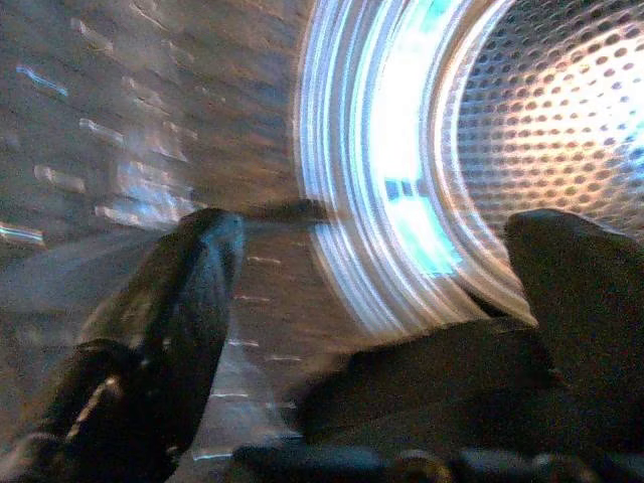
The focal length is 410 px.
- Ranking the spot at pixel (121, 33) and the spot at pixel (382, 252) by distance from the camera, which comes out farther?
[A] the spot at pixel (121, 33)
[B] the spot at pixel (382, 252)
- B
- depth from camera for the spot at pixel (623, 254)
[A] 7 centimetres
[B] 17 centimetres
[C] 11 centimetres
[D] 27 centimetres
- A
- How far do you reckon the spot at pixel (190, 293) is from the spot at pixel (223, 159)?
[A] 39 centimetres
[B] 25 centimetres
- A
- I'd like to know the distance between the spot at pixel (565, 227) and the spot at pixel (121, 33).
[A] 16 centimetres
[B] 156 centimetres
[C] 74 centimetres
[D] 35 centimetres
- D
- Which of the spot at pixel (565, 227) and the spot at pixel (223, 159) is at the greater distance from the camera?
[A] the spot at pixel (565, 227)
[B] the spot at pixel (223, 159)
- B
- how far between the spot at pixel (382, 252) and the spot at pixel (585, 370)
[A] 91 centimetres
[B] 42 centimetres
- B
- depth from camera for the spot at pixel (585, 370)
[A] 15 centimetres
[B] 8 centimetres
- B
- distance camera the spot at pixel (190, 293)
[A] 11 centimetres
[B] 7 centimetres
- B
